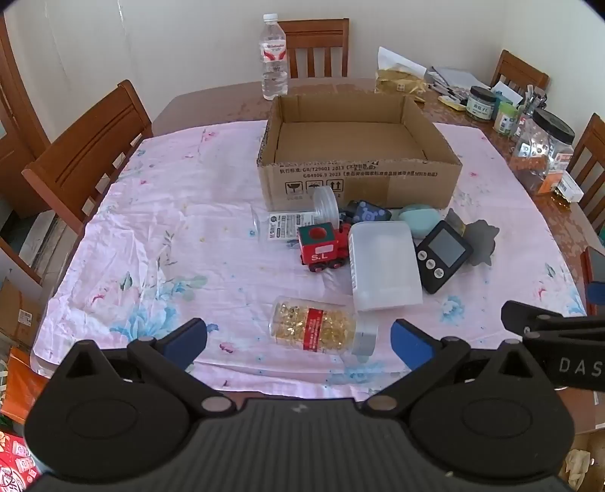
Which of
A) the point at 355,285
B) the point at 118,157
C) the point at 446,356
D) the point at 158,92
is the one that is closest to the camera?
the point at 446,356

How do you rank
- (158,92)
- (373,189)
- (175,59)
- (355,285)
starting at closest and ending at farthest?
(355,285), (373,189), (175,59), (158,92)

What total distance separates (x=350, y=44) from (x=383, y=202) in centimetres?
124.6

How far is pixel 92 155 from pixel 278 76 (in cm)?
46.5

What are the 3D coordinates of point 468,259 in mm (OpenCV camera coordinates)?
(196, 6, 286)

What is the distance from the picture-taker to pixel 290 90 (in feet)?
2.126

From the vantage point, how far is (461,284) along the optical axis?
0.935 feet

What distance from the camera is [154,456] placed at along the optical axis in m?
0.038

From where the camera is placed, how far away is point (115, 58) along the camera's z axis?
99.9cm

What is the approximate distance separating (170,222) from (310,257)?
21.2 centimetres

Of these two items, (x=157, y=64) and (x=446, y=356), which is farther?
(x=157, y=64)

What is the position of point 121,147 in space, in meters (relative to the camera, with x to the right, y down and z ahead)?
(-0.439, -0.263, 0.557)

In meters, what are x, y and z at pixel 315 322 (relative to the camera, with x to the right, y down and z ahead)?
(0.013, 0.056, 0.226)

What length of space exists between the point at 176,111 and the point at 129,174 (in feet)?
0.948

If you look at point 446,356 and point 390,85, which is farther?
point 390,85

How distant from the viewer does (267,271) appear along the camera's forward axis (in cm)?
31.2

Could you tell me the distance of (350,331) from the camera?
0.225 meters

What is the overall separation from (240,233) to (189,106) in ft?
1.713

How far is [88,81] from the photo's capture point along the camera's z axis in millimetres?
1059

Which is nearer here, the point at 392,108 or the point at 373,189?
the point at 373,189

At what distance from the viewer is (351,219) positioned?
311 mm

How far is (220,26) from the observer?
0.988 meters

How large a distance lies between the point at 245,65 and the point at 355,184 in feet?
4.160
